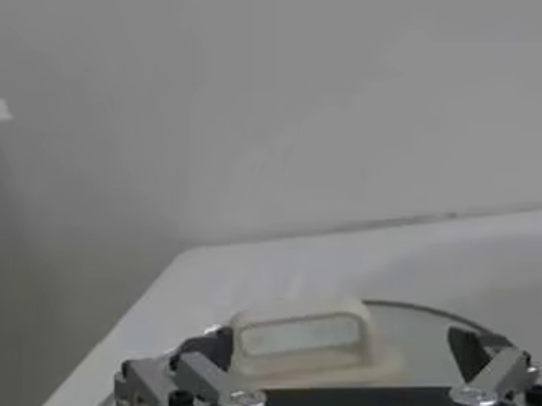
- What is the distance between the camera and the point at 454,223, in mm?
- Around 630 millimeters
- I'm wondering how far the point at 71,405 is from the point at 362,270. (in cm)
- Around 28.6 centimeters
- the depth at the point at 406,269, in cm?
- Around 52.1 centimeters
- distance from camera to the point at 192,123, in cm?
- Around 67.4 centimeters
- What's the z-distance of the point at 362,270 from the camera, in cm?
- Around 53.6 centimeters
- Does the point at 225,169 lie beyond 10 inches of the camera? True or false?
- True
